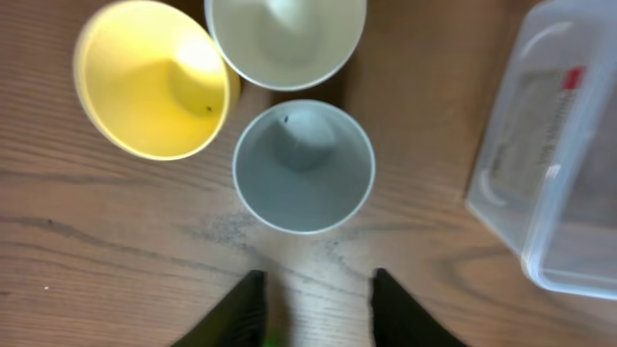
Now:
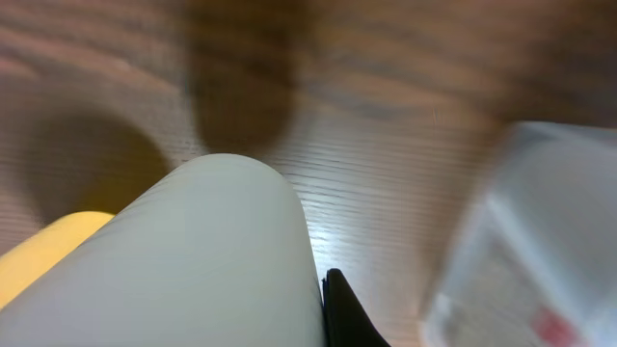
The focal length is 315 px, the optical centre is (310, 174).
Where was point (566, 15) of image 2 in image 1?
out of view
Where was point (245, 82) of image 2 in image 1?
out of view
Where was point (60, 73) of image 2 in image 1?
out of view
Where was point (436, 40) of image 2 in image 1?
out of view
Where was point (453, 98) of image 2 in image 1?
out of view
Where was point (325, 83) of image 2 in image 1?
out of view
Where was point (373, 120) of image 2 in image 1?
out of view
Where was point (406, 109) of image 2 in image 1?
out of view
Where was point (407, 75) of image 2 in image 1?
out of view
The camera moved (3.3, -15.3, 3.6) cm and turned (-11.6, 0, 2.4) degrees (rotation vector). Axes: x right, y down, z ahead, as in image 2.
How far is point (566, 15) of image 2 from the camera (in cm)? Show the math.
Match in image 1: out of view, so can't triangulate
Estimated depth ≈ 13.7 cm
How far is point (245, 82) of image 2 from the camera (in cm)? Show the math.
Match in image 1: out of view, so can't triangulate
Estimated depth ≈ 14.3 cm
